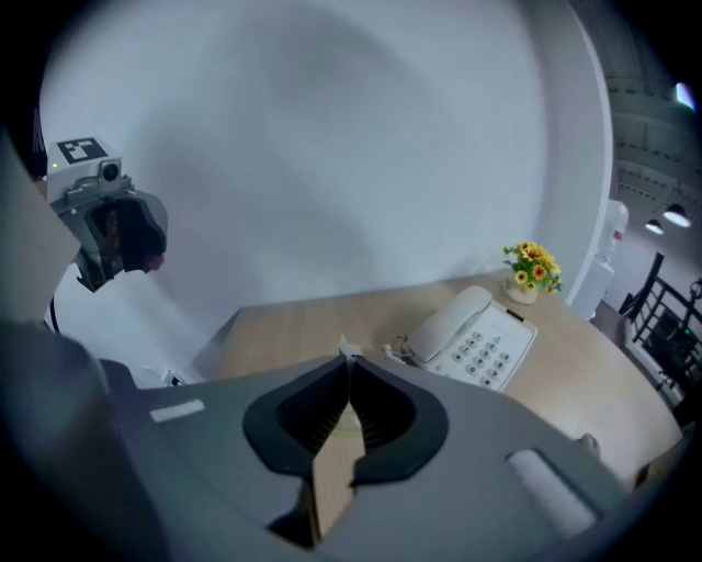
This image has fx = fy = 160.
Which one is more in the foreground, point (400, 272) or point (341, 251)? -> point (341, 251)
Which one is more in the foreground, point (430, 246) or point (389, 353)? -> point (389, 353)
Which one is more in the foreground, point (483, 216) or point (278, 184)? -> point (278, 184)
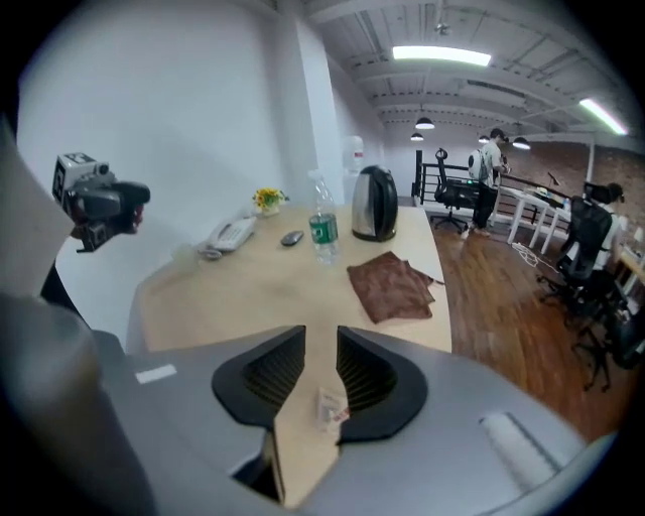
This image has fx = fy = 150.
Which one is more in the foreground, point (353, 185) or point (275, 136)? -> point (275, 136)
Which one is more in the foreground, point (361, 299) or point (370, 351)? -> point (370, 351)
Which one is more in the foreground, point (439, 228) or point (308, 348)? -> point (308, 348)
